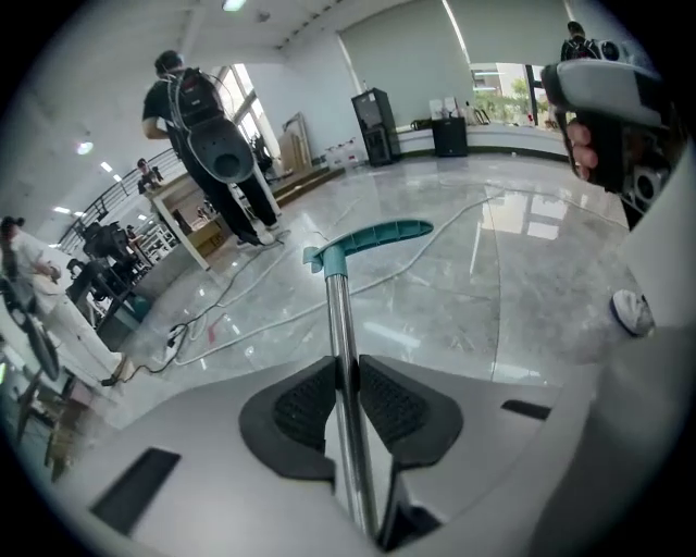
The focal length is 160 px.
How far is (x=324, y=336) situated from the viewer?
387mm

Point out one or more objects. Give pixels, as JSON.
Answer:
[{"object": "teal handle", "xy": [376, 235]}]

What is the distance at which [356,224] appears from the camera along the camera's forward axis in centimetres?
79.6

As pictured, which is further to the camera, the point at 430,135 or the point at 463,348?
the point at 430,135

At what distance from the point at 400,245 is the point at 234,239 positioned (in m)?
1.75

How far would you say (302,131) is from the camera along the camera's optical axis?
2647mm

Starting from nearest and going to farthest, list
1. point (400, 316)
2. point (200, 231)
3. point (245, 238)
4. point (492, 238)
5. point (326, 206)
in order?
point (400, 316), point (492, 238), point (245, 238), point (326, 206), point (200, 231)

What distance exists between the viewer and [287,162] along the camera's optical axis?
10.448 feet

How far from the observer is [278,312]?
498 millimetres

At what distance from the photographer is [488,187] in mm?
719

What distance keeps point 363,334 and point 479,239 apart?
482mm

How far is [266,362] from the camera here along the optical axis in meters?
0.37

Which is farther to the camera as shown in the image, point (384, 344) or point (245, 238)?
point (245, 238)

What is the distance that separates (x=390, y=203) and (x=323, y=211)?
1.656ft

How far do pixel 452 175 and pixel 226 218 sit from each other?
1.67 metres

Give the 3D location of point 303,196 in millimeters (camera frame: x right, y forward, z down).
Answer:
(-582, 1998, -1059)

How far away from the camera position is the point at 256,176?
100.9 cm

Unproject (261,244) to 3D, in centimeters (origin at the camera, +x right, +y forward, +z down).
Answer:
(-56.5, 98.9, -21.2)
